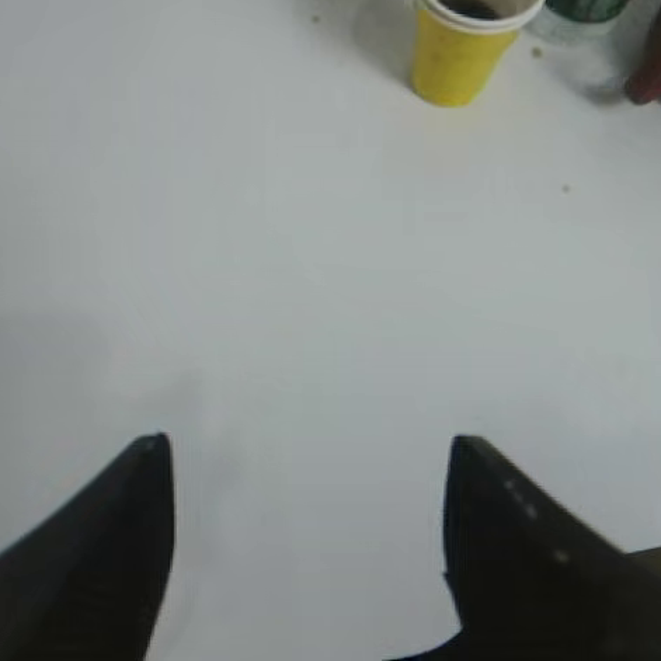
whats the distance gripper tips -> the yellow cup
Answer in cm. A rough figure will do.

About 32 centimeters

